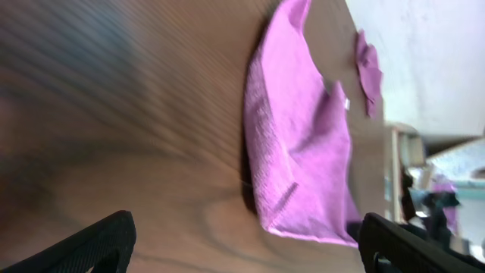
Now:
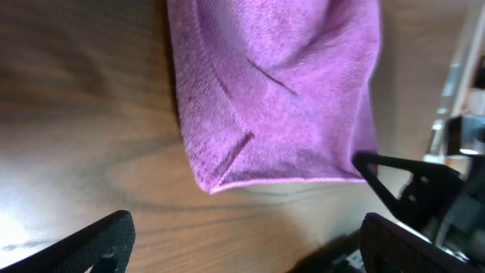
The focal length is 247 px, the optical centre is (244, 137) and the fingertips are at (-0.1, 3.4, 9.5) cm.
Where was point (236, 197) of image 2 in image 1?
[269, 253]
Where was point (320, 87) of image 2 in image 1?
[318, 170]
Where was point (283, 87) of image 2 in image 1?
[297, 165]
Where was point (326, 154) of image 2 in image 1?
[326, 223]
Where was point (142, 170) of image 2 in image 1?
[220, 212]
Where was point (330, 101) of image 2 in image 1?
[325, 182]
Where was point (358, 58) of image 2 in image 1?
[339, 151]
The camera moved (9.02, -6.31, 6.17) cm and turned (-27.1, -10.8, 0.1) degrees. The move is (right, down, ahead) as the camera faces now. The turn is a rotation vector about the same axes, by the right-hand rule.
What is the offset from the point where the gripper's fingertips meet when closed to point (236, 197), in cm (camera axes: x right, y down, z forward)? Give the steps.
Match in image 1: (269, 253)
Lens distortion: small
Without the rotation = (269, 253) rotated by (27.1, 10.8, -0.1) degrees = (314, 130)
Shift in x = 314 - 236 = 78 px
Pixels from centre = 314 - 244 = 70 px
Depth = (focal length · move right - pixels from centre · move ahead) / shift = (247 · 9.02 - 70 · 6.17) / 78 = (2227.94 - 431.9) / 78 = 1796.04 / 78 = 23.0 cm
Right of the camera = (x - centre x) · depth / focal length = (236 - 244) · 23.0 / 247 = -0.7 cm
Down from the camera = (y - centre y) · depth / focal length = (197 - 137) · 23.0 / 247 = 5.6 cm
Offset = (right, down, depth) - fingertips = (-0.7, 5.6, 23.0) - (-0.1, 3.4, 9.5) = (-0.6, 2.2, 13.5) cm
Between the fingers? no
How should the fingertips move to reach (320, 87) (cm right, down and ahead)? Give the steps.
Match in image 1: (318, 170)
Lens distortion: small
Without the rotation = (318, 170) rotated by (27.1, 10.8, -0.1) degrees = (379, 47)
Shift in x = 379 - 320 = 59 px
Pixels from centre = 379 - 244 = 135 px
Depth = (focal length · move right - pixels from centre · move ahead) / shift = (247 · 9.02 - 135 · 6.17) / 59 = (2227.94 - 832.95) / 59 = 1394.99 / 59 = 23.6 cm
Right of the camera = (x - centre x) · depth / focal length = (320 - 244) · 23.6 / 247 = 7.3 cm
Down from the camera = (y - centre y) · depth / focal length = (87 - 137) · 23.6 / 247 = -4.8 cm
Offset = (right, down, depth) - fingertips = (7.3, -4.8, 23.6) - (-0.1, 3.4, 9.5) = (7.4, -8.2, 14.1) cm
Between the fingers? no
